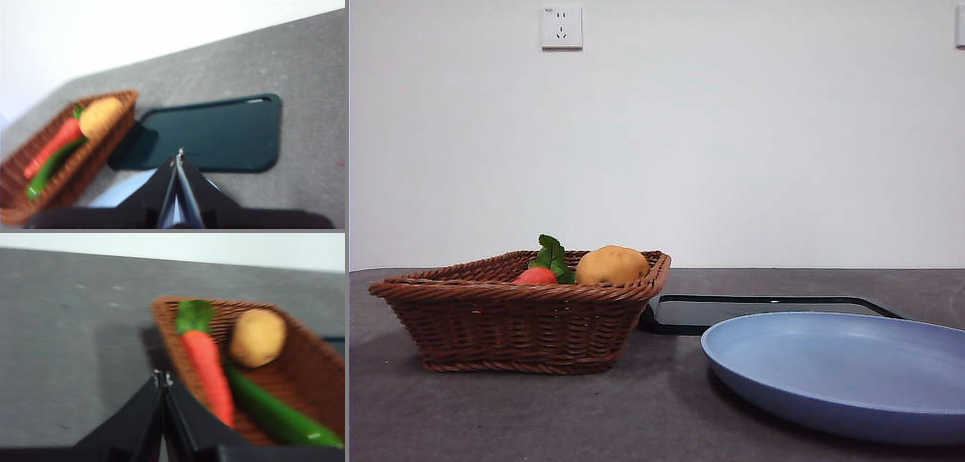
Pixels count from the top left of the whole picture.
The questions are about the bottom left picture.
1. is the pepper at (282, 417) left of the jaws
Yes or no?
no
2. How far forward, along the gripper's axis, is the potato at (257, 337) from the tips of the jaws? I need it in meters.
0.235
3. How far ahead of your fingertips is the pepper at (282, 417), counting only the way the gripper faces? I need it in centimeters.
13.5
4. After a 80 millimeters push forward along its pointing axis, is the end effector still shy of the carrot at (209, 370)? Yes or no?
yes
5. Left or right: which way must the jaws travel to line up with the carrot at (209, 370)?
right
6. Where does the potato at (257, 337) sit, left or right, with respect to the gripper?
right
